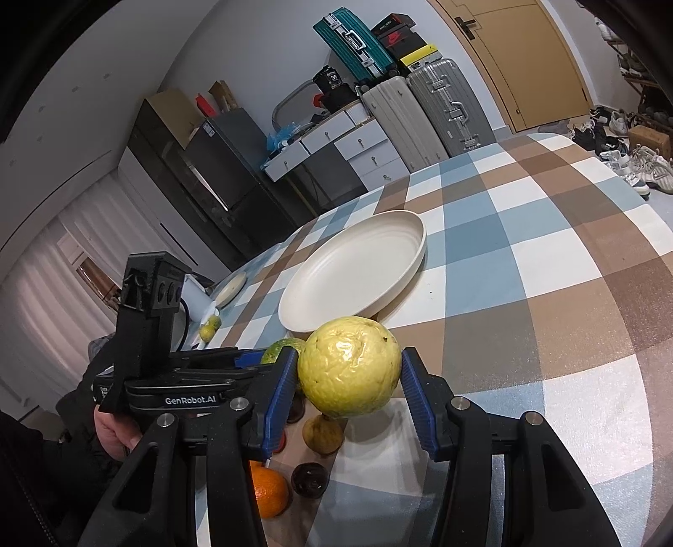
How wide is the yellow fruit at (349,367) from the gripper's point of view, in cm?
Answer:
That'd be about 5 cm.
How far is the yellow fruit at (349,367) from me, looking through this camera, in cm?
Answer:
The yellow fruit at (349,367) sits about 10 cm away.
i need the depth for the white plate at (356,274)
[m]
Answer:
Roughly 0.31 m from the viewpoint.
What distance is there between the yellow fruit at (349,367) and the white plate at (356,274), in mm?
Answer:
Just about 216 mm.
